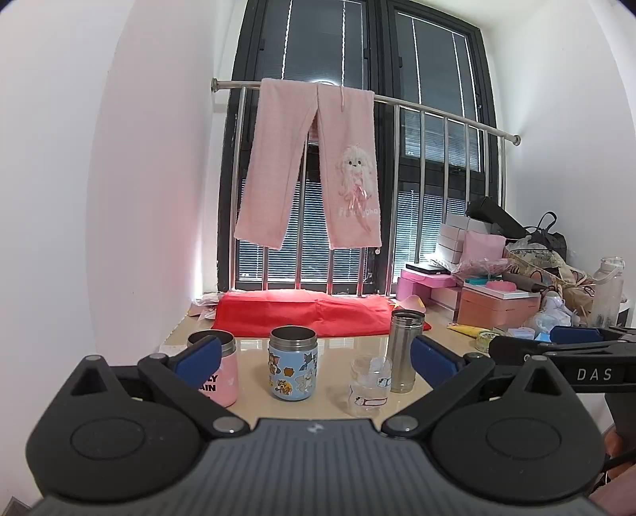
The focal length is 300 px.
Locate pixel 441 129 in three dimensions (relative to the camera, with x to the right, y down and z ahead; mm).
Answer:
(602, -649, 1240)

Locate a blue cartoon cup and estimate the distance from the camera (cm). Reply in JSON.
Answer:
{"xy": [293, 367], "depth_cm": 44.6}

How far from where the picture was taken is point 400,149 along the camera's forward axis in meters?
1.235

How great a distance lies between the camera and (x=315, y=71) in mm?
1183

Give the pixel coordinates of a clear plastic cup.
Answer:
[370,385]

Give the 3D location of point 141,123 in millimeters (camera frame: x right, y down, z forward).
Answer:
(-330, -264, 444)

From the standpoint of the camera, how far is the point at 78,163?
271mm

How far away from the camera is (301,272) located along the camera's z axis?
1.172 m

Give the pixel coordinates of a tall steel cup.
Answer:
(404, 351)

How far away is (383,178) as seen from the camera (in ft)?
4.000

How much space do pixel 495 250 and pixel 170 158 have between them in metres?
1.151

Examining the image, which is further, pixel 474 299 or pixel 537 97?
pixel 537 97

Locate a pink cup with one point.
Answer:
(221, 375)

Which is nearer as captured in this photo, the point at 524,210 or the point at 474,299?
the point at 474,299

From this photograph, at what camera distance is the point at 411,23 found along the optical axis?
121.0 cm

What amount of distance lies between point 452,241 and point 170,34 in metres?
1.174

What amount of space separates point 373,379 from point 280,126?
36.35 inches

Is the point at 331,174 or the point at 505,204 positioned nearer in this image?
the point at 331,174

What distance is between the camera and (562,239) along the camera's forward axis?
3.178ft

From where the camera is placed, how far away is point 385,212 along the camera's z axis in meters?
1.236

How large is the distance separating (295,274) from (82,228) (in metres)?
0.900
